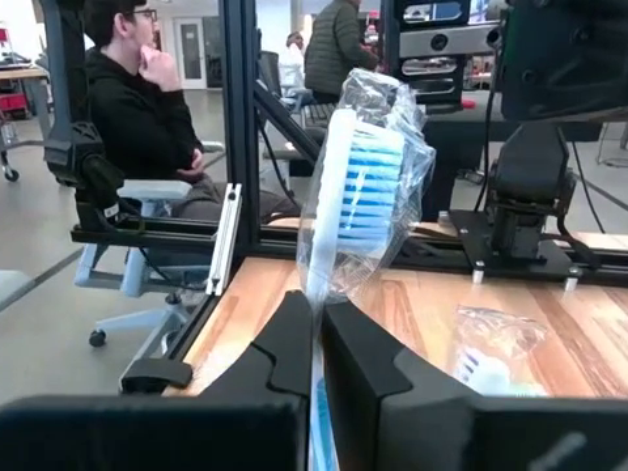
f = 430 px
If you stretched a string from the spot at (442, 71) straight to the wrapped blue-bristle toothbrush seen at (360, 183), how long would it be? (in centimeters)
11.9 cm

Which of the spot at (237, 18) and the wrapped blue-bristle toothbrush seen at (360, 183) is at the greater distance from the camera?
the spot at (237, 18)

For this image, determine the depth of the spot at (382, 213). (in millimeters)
101 mm

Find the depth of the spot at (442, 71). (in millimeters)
191 mm

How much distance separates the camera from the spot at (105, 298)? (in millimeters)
1959 mm

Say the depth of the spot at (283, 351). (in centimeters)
7.2 cm

